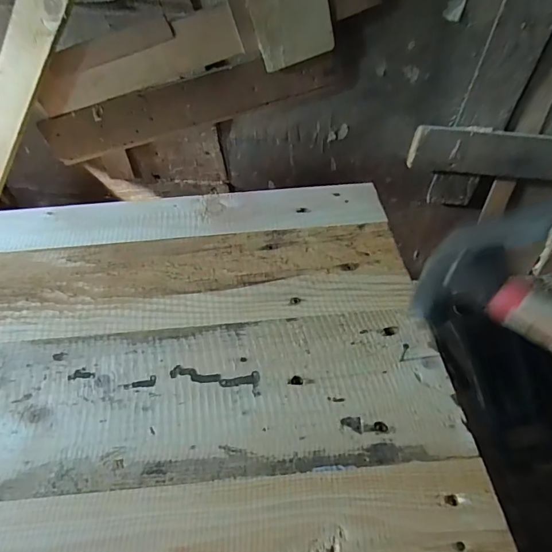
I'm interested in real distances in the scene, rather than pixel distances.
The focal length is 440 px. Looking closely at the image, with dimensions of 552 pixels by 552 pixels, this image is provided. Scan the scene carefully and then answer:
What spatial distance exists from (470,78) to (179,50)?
0.557 metres

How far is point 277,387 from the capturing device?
329 millimetres

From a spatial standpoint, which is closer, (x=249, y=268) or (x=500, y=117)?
(x=249, y=268)

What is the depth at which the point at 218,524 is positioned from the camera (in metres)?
0.268

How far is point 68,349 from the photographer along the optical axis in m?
0.360

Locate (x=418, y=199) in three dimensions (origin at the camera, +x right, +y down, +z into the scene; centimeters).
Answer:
(35.7, -19.1, 110.3)

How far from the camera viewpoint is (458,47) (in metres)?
0.827

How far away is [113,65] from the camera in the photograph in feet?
2.455

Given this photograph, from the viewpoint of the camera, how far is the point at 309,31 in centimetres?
73.2

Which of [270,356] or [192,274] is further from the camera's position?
[192,274]

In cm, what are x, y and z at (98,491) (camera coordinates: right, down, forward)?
(-11.6, 14.0, 28.6)

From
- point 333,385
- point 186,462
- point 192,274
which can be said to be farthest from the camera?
point 192,274

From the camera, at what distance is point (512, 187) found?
104.4cm

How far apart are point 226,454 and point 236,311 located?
124 millimetres

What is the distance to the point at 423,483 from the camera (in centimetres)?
28.1

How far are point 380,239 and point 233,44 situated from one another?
0.499 metres

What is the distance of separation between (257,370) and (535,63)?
847 millimetres

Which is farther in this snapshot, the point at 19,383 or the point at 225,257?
the point at 225,257

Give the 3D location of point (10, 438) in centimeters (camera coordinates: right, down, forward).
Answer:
(-18.8, 11.5, 31.1)

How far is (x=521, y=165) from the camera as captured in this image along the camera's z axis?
3.275 ft

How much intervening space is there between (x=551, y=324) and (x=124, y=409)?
0.280m

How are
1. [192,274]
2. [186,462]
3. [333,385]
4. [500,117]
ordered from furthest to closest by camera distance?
1. [500,117]
2. [192,274]
3. [333,385]
4. [186,462]

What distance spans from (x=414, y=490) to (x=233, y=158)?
0.887m
